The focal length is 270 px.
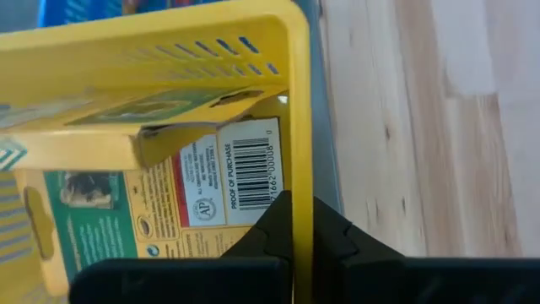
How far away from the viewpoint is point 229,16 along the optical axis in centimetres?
6.9

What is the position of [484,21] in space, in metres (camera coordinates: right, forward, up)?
(0.216, 0.274, 0.135)

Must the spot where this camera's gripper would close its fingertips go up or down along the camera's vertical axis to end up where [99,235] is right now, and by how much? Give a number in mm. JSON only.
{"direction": "down", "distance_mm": 31}

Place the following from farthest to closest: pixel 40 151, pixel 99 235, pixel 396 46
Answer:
pixel 396 46 → pixel 99 235 → pixel 40 151

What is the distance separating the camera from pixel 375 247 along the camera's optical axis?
6.2 cm

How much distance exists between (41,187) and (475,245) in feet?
1.172

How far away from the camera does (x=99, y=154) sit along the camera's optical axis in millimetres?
73

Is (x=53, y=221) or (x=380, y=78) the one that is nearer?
(x=53, y=221)

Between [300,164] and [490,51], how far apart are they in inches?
12.19

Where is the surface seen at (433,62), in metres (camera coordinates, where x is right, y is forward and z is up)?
(0.171, 0.286, 0.097)

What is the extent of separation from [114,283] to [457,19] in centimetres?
36.4

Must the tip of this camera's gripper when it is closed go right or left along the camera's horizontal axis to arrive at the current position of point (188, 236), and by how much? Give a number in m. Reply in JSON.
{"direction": "left", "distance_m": 0.058}

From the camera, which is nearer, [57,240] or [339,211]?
[57,240]

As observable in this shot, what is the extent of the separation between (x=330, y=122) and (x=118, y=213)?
0.233 metres

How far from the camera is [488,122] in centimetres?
26.4

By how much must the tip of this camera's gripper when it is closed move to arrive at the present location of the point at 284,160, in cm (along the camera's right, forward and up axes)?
(-0.3, 3.1, 1.6)

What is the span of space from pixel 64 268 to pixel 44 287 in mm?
21

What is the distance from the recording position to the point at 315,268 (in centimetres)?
7.4

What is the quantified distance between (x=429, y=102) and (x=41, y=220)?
346mm

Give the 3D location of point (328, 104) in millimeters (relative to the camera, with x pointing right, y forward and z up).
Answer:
(67, 319, 59)

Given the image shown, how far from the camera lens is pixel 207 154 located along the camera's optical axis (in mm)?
147

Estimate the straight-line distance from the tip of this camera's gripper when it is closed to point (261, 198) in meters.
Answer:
0.040

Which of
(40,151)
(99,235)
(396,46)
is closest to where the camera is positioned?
(40,151)

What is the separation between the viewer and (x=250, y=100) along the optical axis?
0.107m

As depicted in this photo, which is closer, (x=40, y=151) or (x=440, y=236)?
(x=40, y=151)

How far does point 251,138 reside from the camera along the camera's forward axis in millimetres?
141

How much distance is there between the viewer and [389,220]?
28.6 cm
